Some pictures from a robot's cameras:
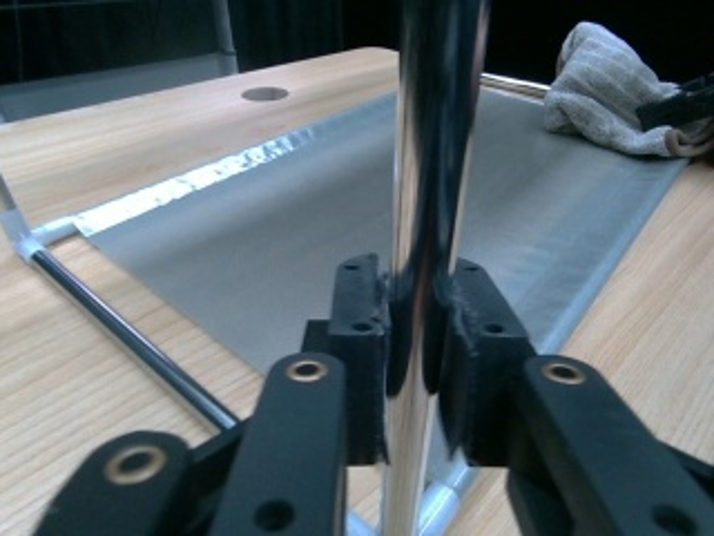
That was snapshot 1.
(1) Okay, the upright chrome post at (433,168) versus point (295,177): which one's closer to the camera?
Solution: upright chrome post at (433,168)
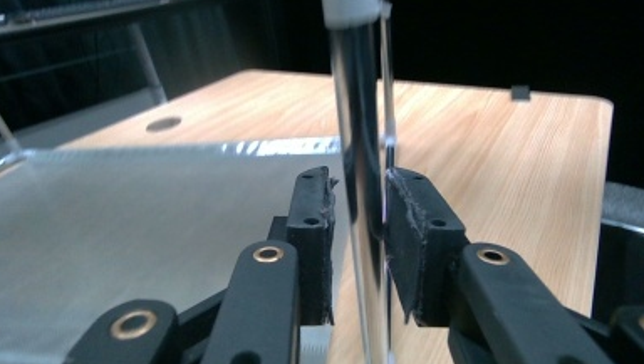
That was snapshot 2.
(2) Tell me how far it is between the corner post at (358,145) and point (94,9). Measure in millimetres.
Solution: 1489
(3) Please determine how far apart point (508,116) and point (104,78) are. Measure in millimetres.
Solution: 1763
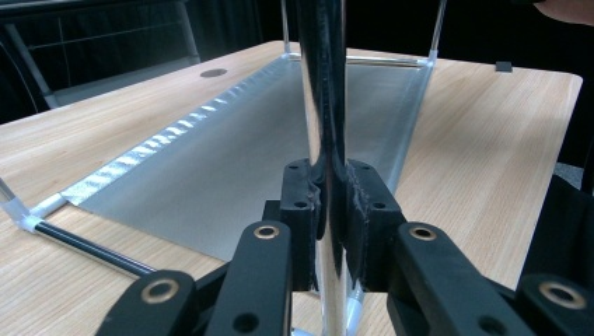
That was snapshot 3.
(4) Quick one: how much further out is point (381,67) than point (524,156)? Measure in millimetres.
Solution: 244
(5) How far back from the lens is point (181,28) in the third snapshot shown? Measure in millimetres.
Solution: 1721
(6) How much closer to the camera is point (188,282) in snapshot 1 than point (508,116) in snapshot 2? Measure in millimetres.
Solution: 151
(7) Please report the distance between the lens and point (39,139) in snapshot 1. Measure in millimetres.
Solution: 411
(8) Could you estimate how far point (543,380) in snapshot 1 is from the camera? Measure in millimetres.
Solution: 69
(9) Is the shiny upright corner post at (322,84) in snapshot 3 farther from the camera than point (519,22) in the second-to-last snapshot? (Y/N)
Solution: N
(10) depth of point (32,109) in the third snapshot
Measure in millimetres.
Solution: 1378
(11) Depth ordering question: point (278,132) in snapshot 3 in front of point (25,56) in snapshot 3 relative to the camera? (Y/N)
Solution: Y
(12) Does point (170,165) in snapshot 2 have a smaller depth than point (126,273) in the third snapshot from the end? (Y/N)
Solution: N
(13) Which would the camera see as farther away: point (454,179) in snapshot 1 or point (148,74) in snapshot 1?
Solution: point (148,74) in snapshot 1
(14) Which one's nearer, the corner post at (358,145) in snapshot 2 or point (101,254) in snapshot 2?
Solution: corner post at (358,145) in snapshot 2
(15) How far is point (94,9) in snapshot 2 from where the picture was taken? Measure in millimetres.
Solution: 1218
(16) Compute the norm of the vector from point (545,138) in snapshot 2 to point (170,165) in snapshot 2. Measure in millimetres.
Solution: 395
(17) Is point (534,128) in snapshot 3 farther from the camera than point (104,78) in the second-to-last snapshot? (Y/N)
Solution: N
